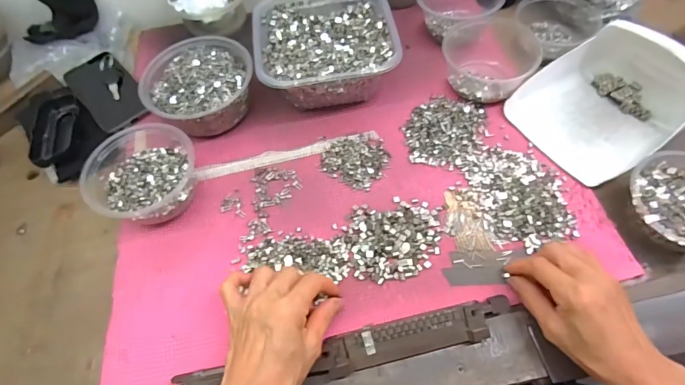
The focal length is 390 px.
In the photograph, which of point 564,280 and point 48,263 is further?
point 48,263

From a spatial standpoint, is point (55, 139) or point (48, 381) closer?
point (48, 381)

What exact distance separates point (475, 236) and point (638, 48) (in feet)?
1.03

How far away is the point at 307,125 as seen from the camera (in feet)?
1.69

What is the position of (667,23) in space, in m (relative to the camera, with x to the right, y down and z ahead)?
(0.462, -0.240, 0.540)

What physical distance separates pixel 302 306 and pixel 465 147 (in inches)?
10.73

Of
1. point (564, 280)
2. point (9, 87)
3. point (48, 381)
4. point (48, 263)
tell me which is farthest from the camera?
point (9, 87)

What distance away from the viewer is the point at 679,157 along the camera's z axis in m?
0.40

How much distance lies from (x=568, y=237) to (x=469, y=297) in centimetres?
12.4

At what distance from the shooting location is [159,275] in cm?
41.0

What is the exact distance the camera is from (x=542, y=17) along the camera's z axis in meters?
0.57

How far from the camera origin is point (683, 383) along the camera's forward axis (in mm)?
289

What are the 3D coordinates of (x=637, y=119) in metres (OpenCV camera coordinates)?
(0.366, -0.091, 0.474)

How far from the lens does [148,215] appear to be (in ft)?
1.36

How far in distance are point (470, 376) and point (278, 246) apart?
0.22 m

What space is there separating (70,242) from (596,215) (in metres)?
0.59

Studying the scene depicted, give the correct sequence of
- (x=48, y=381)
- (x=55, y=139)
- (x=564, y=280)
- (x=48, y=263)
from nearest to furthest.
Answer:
(x=564, y=280), (x=48, y=381), (x=48, y=263), (x=55, y=139)

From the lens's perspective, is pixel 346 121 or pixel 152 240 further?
pixel 346 121

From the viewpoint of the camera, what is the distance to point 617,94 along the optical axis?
485 millimetres

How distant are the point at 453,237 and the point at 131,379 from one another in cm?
33.7

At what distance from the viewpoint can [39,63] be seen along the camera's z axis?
1.918 feet

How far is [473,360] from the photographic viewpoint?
0.37 metres

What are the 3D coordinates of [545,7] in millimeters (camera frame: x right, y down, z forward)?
(304, -276, 569)
